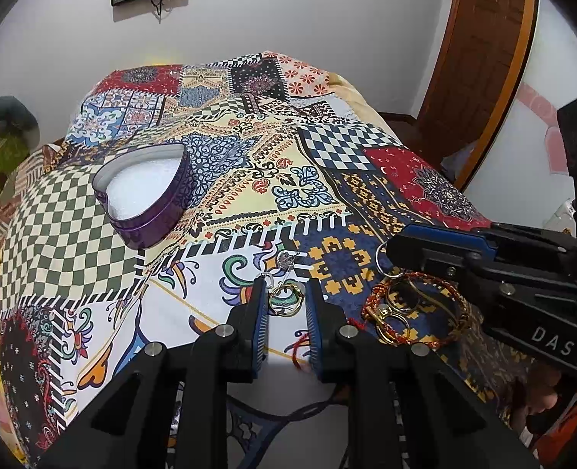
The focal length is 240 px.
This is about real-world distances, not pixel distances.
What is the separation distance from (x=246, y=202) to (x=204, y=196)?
0.147ft

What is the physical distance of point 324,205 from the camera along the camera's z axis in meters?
0.180

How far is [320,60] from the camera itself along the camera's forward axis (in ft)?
4.035

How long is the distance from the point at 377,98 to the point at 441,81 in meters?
0.609

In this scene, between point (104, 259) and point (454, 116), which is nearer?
point (104, 259)

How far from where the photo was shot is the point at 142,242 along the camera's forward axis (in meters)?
0.161

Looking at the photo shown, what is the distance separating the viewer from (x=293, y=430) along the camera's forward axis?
0.237 feet

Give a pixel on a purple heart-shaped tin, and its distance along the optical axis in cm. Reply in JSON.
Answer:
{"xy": [145, 194], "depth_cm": 16.8}

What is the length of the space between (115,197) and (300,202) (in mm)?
161

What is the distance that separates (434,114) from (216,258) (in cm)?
212.8

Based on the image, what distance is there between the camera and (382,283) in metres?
0.135

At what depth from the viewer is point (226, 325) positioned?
81mm

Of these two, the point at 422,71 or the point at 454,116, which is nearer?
the point at 454,116

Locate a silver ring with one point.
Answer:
(287, 258)

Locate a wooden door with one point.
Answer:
(478, 64)

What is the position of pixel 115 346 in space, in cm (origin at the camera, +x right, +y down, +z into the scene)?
(-10.1, 6.7, 9.9)

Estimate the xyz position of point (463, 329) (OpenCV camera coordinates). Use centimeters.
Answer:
(9.8, 5.4, 9.7)

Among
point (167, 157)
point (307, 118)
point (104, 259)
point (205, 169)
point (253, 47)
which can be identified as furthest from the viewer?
point (253, 47)

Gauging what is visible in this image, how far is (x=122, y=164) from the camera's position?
186 millimetres

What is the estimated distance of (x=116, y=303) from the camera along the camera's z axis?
13.1cm
